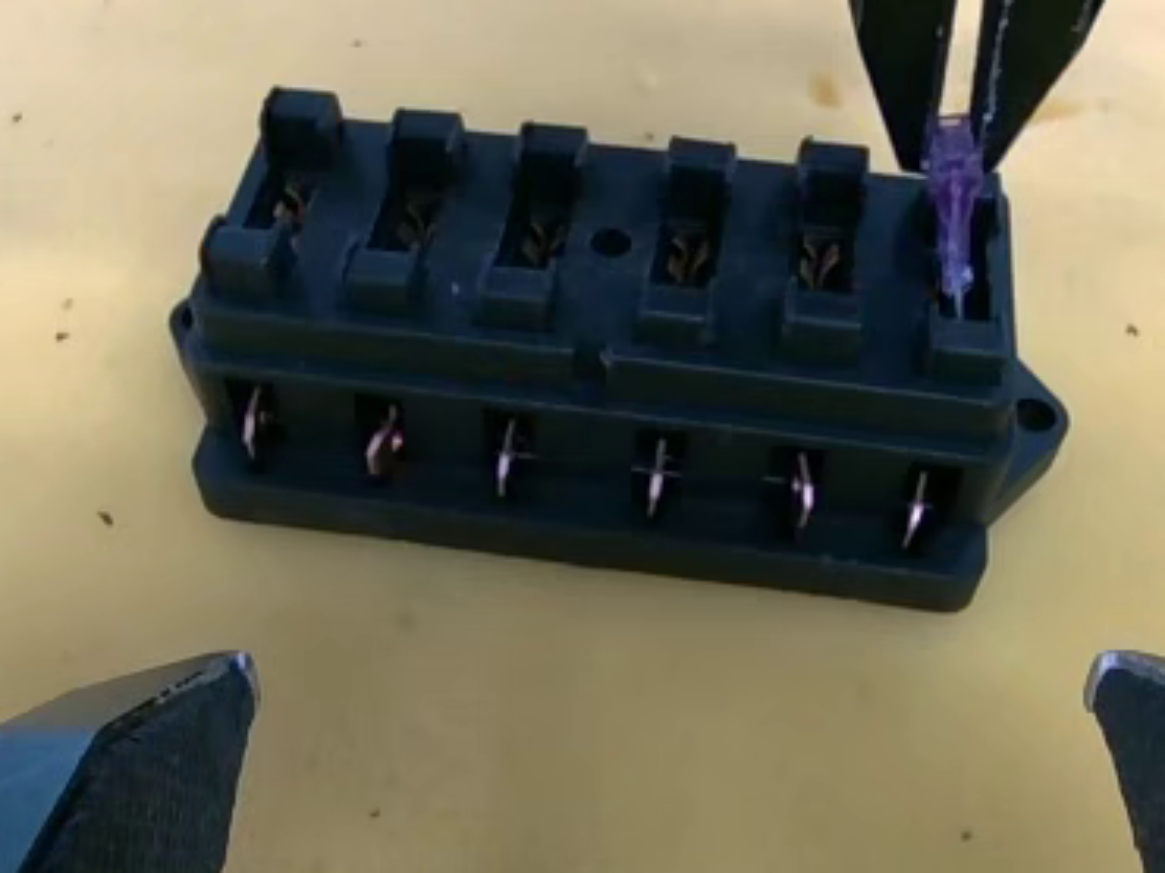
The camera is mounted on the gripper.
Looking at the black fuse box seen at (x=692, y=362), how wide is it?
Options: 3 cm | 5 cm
5 cm
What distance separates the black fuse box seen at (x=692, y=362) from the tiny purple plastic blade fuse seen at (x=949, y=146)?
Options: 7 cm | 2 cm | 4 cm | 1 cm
4 cm
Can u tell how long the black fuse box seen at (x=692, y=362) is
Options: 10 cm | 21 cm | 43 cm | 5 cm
10 cm
